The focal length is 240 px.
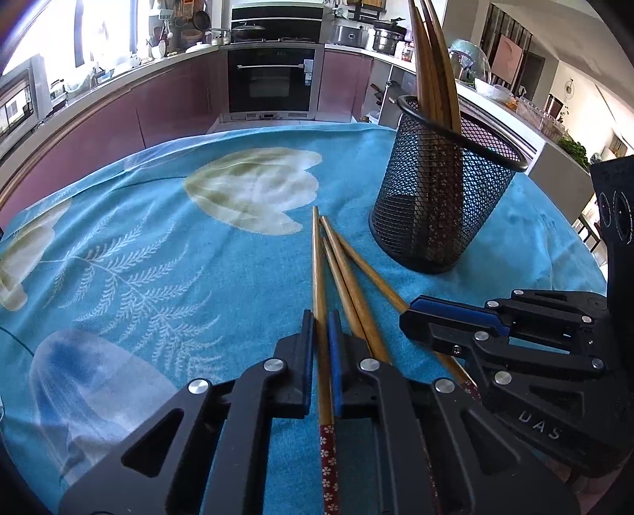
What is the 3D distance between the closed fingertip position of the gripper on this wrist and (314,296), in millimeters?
14

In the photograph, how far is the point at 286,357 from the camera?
87 millimetres

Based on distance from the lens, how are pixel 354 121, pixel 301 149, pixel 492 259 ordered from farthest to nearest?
pixel 354 121, pixel 301 149, pixel 492 259

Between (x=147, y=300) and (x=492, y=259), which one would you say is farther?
(x=492, y=259)

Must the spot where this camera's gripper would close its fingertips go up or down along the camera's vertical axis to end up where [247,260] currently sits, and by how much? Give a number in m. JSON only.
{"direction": "up", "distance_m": 0.032}

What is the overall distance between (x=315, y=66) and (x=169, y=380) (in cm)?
227.7

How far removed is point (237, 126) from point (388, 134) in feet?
6.737

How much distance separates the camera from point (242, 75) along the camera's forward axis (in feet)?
5.302

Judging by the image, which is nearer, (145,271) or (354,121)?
(145,271)

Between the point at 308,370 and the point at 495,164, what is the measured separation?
0.122 meters

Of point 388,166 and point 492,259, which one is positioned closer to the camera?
point 388,166

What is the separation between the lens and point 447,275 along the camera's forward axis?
0.160 m

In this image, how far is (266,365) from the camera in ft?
0.258

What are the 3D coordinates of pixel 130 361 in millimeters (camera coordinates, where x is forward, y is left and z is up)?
(96, 105, -59)

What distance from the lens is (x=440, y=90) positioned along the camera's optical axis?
0.410ft

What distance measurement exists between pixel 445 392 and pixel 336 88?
236.2cm

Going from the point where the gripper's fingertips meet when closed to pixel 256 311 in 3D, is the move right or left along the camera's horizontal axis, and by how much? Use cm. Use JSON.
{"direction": "left", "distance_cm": 3.5}

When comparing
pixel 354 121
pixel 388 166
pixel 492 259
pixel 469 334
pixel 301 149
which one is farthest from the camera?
pixel 354 121

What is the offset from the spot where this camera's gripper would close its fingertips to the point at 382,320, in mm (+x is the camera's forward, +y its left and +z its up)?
(3, -36, -2)

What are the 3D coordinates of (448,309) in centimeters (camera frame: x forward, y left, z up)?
(11.2, -6.7, -2.8)

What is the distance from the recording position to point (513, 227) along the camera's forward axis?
0.212 metres

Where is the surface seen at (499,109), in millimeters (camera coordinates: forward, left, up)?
(479, -544, 443)

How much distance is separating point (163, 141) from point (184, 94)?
1.384ft

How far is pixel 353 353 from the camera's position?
0.091m

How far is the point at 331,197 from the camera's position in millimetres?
197

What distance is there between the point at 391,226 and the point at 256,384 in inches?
4.95

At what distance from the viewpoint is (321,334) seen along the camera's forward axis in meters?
0.117
